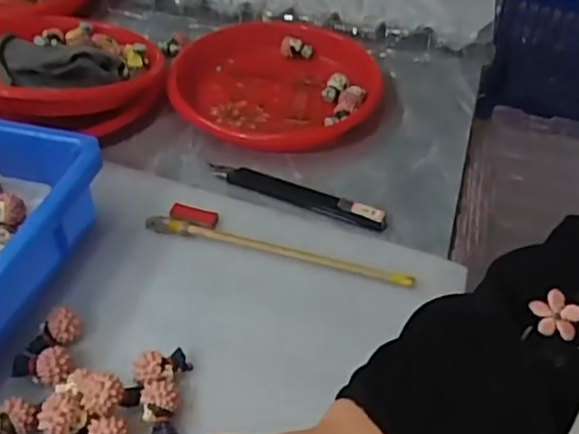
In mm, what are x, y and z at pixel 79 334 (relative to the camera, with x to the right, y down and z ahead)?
(-120, 67, 379)

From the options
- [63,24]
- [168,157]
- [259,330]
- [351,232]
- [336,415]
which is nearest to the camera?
[336,415]

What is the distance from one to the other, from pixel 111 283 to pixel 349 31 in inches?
14.45

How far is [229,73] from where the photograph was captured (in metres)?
0.587

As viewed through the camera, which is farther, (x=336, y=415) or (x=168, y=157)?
(x=168, y=157)

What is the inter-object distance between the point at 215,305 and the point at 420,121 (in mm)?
271

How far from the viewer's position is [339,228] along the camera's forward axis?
453mm

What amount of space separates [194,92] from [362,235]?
0.678 ft

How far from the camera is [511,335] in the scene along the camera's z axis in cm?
30.4

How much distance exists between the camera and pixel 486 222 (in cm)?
84.2

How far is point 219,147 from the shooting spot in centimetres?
51.2

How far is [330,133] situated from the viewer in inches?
20.25

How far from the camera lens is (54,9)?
678mm

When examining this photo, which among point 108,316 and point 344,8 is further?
point 344,8

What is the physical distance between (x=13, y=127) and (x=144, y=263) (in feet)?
0.406

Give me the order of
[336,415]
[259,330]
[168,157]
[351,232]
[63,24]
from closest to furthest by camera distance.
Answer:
[336,415]
[259,330]
[351,232]
[168,157]
[63,24]

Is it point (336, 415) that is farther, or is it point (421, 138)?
point (421, 138)

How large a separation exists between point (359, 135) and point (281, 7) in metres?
0.192

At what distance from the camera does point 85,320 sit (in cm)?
39.2

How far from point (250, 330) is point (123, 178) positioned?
172 millimetres

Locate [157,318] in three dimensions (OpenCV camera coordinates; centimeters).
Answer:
(-8.0, 6.1, 39.9)

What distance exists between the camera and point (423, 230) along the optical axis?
0.455 meters

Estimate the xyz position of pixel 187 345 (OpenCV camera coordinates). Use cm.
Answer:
(-6.0, 7.5, 38.5)
